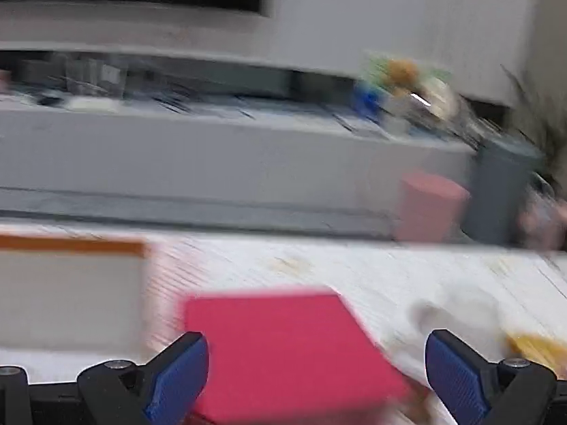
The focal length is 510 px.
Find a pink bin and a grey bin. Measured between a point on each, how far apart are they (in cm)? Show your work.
Pink bin: pixel (430, 208), depth ≈ 158.8 cm
Grey bin: pixel (506, 162), depth ≈ 173.6 cm
Offset across the image ≈ 36.3 cm
Depth offset = 173.6 - 158.8 = 14.8 cm
Total distance = √(offset across the image² + depth offset²) = √(36.3² + 14.8²) = 39.2 cm
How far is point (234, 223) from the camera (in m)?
1.672
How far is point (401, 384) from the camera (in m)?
0.269
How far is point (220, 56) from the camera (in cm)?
183.1
